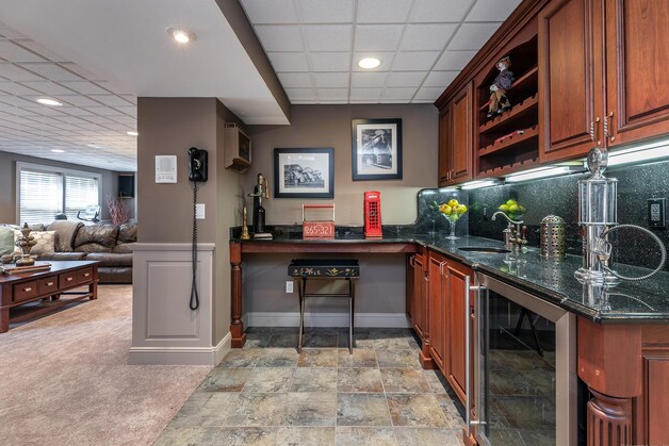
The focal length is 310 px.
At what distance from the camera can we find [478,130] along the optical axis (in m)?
2.37

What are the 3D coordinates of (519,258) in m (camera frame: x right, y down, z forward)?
(1.01, 0.19, 1.70)

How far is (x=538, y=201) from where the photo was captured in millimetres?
2064

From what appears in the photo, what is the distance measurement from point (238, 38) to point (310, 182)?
1.72 m

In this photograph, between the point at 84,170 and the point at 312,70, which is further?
the point at 84,170

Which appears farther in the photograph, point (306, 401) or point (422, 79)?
point (422, 79)

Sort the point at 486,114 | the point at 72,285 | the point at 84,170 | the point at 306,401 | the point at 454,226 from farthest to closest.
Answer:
1. the point at 84,170
2. the point at 72,285
3. the point at 454,226
4. the point at 486,114
5. the point at 306,401

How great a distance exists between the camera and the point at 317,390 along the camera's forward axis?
2.09 meters

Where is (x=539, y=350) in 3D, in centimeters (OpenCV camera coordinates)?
(69, 43, 105)

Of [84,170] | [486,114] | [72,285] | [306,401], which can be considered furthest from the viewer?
[84,170]

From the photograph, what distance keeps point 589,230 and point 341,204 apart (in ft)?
7.65

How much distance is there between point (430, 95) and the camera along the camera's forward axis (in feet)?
9.83

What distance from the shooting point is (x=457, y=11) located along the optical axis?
1789 millimetres

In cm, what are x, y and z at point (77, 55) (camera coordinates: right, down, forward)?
(-154, -100, 187)

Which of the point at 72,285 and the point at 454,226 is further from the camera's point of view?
the point at 72,285

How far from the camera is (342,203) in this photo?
3.29 m

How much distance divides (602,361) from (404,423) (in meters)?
1.29

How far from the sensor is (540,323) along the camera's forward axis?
103 cm

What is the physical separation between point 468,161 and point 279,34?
1.66 metres

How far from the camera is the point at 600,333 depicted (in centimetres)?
80

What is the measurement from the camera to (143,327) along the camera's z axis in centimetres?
248

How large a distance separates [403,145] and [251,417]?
271cm

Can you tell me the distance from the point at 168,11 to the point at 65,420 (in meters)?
2.30
